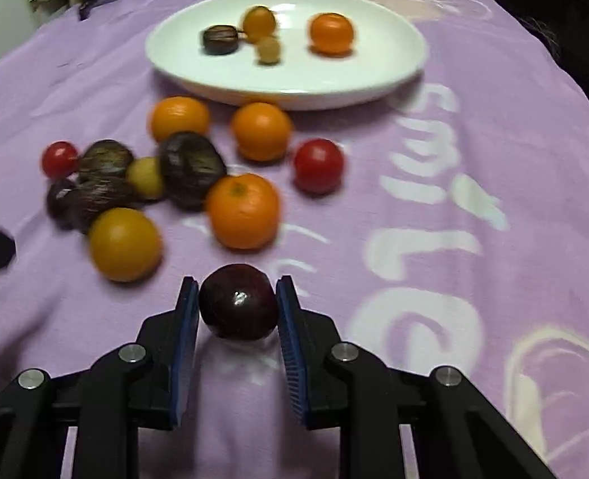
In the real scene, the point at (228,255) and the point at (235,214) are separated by 2.5 cm, point to point.
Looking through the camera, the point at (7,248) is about 10.5 cm away.
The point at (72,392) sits 6.2 cm from the camera.
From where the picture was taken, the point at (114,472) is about 4.1 cm away.
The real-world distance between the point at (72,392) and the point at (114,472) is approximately 3.1 cm.
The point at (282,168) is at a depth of 20.8 cm.
